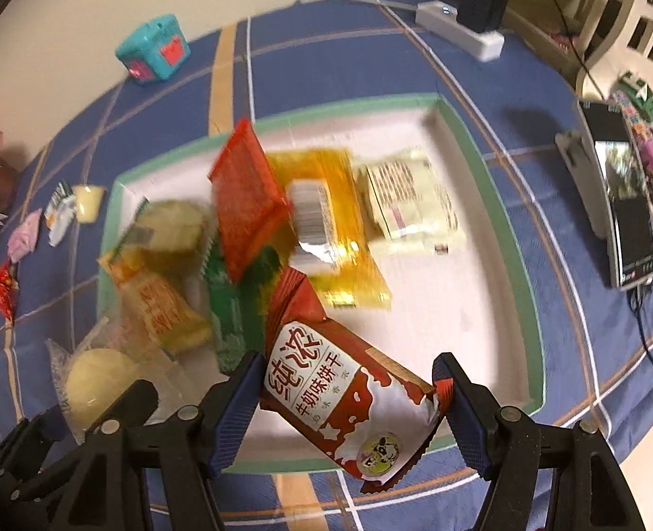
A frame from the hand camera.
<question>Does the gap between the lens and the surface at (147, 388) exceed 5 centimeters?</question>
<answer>yes</answer>
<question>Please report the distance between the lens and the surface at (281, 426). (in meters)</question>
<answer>roughly 0.16 meters</answer>
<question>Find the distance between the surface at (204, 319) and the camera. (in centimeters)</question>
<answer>roughly 17 centimeters</answer>
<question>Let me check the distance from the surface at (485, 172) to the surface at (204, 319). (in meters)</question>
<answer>roughly 0.20 meters</answer>
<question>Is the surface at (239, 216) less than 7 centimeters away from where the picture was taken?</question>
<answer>no</answer>
